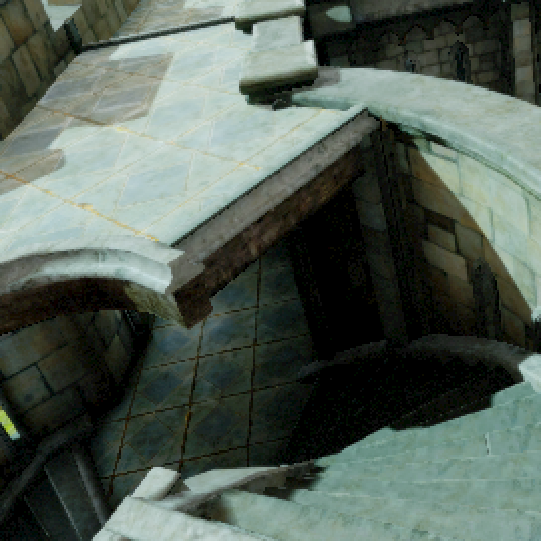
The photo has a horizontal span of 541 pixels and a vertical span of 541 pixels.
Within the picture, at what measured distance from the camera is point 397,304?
312 inches

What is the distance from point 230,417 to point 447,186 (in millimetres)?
5162

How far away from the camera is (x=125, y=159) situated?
7183 millimetres

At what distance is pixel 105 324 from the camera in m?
10.6

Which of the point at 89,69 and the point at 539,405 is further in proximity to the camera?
the point at 89,69

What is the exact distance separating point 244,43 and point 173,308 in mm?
5430

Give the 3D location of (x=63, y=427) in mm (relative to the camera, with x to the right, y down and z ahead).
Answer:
(-2873, 2121, 10593)

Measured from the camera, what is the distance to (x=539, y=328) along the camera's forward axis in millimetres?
6202

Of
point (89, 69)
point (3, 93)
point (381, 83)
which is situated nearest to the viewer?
point (381, 83)

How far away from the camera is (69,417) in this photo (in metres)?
10.6

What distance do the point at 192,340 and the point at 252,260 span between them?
573 cm

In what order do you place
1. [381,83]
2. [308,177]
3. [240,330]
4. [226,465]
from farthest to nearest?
[240,330] → [226,465] → [381,83] → [308,177]

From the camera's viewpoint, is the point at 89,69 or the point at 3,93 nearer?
the point at 3,93

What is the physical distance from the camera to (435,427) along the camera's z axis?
544 cm

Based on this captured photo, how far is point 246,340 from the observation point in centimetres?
1121

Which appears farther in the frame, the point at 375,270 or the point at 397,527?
the point at 375,270

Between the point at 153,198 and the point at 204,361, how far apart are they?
17.1ft

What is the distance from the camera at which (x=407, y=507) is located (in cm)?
381

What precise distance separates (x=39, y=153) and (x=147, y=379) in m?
4.54

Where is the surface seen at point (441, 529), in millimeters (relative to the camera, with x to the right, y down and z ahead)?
(941, 1344, 3654)

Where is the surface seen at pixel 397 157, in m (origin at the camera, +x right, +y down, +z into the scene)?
(1.41, -1.26, 6.91)

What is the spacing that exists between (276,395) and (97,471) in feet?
8.44

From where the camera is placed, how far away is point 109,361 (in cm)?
1071
